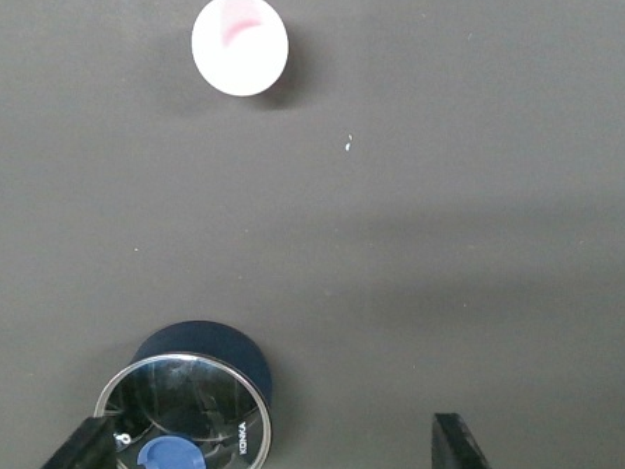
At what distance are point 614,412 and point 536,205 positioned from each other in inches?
10.74

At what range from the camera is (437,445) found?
0.143 metres

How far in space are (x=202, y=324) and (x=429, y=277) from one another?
0.806 feet

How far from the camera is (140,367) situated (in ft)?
1.567

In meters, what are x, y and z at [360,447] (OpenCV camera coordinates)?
(0.056, 0.249, 0.628)

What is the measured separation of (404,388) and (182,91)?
0.393 meters

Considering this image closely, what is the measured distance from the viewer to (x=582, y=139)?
531 millimetres

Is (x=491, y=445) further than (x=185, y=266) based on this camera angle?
Yes

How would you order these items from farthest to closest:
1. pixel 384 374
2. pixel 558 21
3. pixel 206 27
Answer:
pixel 384 374, pixel 558 21, pixel 206 27

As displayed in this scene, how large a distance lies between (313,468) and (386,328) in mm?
198

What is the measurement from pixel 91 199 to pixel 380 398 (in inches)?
14.85

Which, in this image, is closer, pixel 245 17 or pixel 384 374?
pixel 245 17

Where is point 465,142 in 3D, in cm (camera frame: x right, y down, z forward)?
(15.0, -9.0, 53.2)

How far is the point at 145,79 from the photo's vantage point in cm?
51.3

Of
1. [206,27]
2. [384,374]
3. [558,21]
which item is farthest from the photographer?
[384,374]

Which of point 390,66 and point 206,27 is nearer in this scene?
point 206,27

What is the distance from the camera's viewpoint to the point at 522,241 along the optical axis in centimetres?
56.0

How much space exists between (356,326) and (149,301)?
223 mm

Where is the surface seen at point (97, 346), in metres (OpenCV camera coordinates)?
(-0.236, 0.123, 0.590)

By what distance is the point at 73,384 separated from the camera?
0.602 metres

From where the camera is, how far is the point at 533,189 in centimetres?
54.5

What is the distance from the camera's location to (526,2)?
0.496 m

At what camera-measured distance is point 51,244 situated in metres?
0.557
